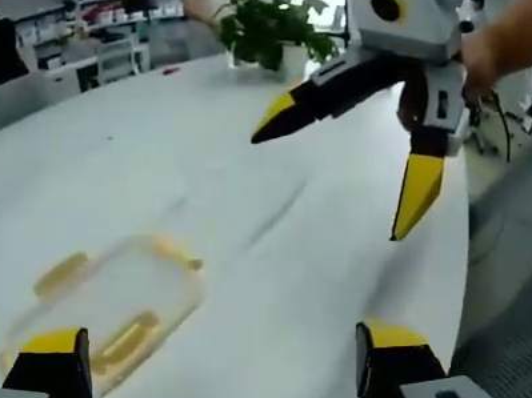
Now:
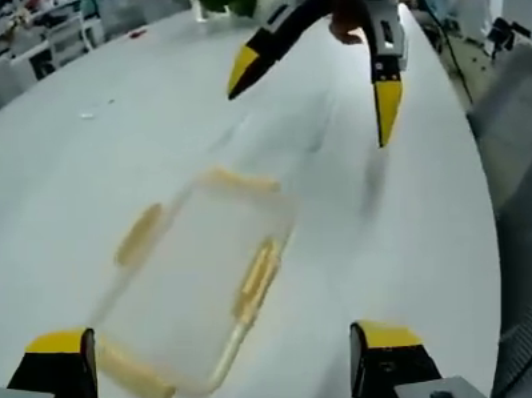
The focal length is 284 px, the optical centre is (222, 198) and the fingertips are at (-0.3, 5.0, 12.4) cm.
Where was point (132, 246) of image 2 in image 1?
[52, 283]
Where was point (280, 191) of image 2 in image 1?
[201, 268]
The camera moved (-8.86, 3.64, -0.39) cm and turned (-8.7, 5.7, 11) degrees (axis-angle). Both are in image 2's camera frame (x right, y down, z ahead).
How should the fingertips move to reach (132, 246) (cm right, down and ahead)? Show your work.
Match in image 1: (52, 283)
Lens distortion: too large to triangulate
Depth ≈ 20.8 cm
Right of the camera ≈ -6.9 cm
Down from the camera ≈ 3.7 cm
Offset = (right, down, depth) - fingertips = (-6.9, 3.7, 20.8) - (-0.3, 5.0, 12.4) = (-6.6, -1.3, 8.4) cm
If I closed now, would that point be between the fingertips? no
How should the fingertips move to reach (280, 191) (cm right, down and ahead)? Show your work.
Match in image 1: (201, 268)
Lens distortion: small
Without the rotation = (201, 268) rotated by (8.7, -5.7, -11) degrees = (183, 230)
Disparity in x = 183 - 280 = -97 px
Pixels from centre = 183 - 222 = -39 px
Depth = (focal length × move right - pixels from centre × move ahead) / disparity = (284 × (-8.86) - (-39) × (-0.39)) / (-97) = (-2516.24 - 15.21) / (-97) = -2531.45 / (-97) = 26.1 cm
Right of the camera = (x - centre x) × depth / focal length = (280 - 222) × 26.1 / 284 = 5.3 cm
Down from the camera = (y - centre y) × depth / focal length = (191 - 198) × 26.1 / 284 = -0.6 cm
Offset = (right, down, depth) - fingertips = (5.3, -0.6, 26.1) - (-0.3, 5.0, 12.4) = (5.6, -5.6, 13.7) cm
If I closed now, would that point be between the fingertips? no
